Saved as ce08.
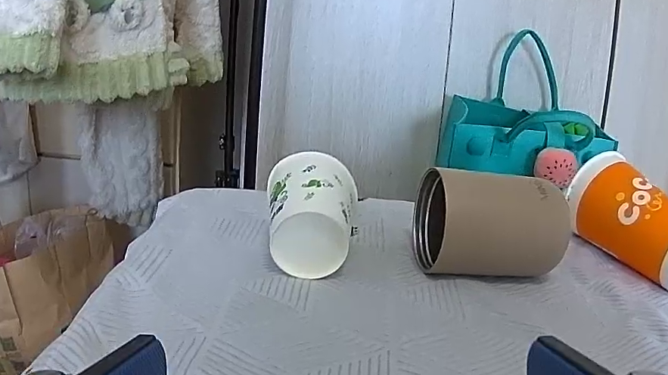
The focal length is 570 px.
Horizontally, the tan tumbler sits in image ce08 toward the right.
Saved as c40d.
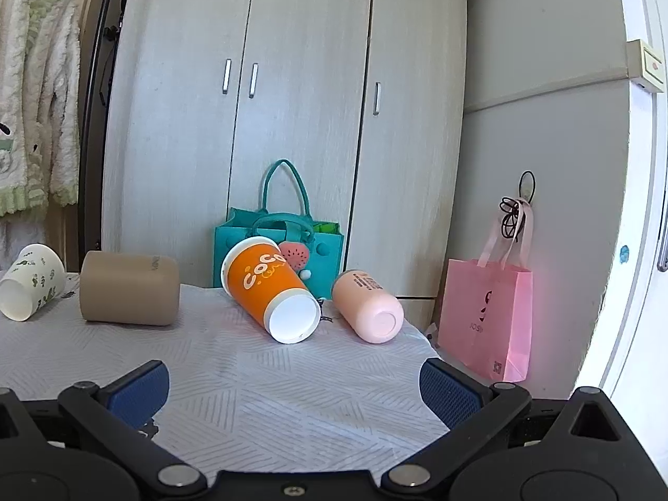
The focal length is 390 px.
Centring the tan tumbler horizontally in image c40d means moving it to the right.
